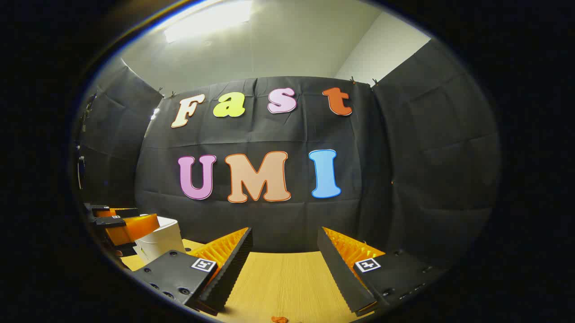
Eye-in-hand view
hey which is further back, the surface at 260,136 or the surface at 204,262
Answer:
The surface at 260,136, it's more distant.
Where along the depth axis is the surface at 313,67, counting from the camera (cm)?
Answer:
Its depth is about 164.4 centimeters.
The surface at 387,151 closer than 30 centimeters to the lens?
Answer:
no
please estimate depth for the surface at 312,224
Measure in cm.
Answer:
The surface at 312,224 sits about 65.8 centimeters away.
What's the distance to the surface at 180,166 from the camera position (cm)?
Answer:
73.6 centimeters from the camera.
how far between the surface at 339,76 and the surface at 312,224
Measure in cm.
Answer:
Around 216.1 centimeters.
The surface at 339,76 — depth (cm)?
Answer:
Estimated at 155.2 centimeters.
